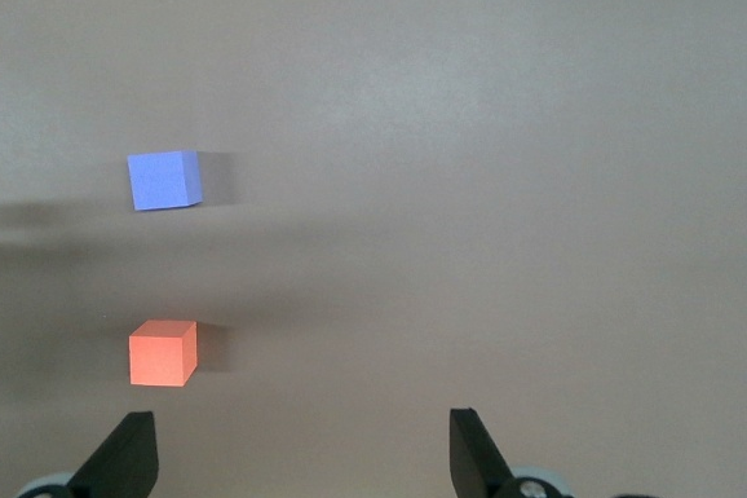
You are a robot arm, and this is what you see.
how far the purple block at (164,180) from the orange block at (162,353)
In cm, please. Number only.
19.9
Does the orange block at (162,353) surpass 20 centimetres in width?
no
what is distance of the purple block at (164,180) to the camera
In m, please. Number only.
0.536
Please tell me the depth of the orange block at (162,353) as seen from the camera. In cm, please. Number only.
57.4
